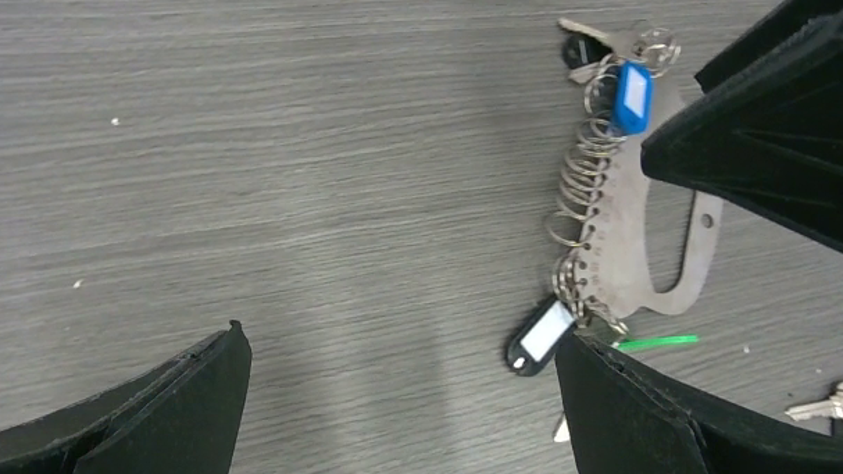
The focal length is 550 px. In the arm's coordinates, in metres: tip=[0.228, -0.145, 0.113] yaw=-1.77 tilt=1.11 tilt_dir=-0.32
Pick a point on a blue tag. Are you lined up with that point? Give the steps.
Blue tag: at (632, 110)
Going straight down, the gripper lands at: (356, 370)
Gap right in the image ≈ 0.138 m
Gap up in the image ≈ 0.134 m
Image right, in the arm's axes = (cos(yaw), sin(yaw)) = (cos(-1.77), sin(-1.77)) = (-0.198, -0.980)
Image up, in the arm's axes = (-sin(yaw), cos(yaw)) = (0.980, -0.198)
Move = gap right × image right + gap up × image up = 0.138 × (-0.198, -0.980) + 0.134 × (0.980, -0.198) = (0.104, -0.162) m
Target = tip + move = (0.228, -0.145) + (0.104, -0.162) = (0.332, -0.307) m
Length of the move = √(0.104² + (-0.162)²) = 0.193 m
Lined up (within 0.02 m)? 0.193 ≥ 0.02, so no
